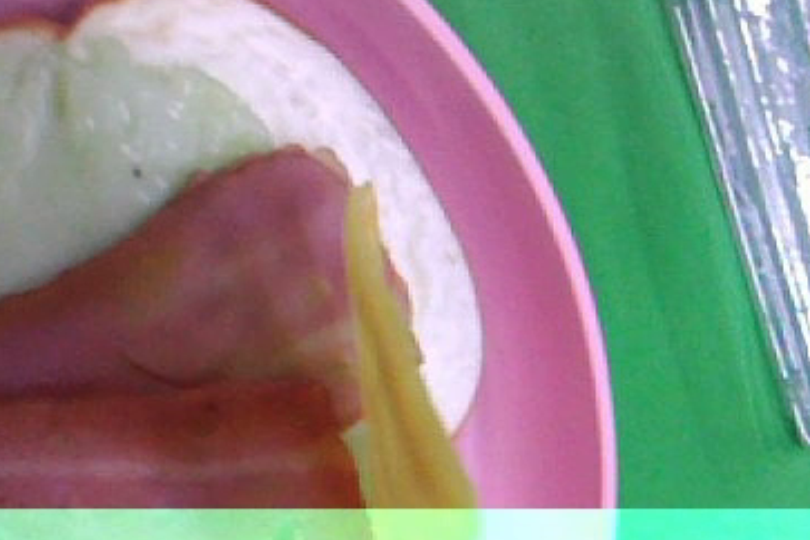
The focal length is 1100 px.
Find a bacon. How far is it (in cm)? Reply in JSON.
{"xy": [228, 442], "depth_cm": 16.7}
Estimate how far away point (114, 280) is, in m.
0.159
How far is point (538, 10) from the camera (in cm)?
22.9
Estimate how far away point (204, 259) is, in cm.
16.4
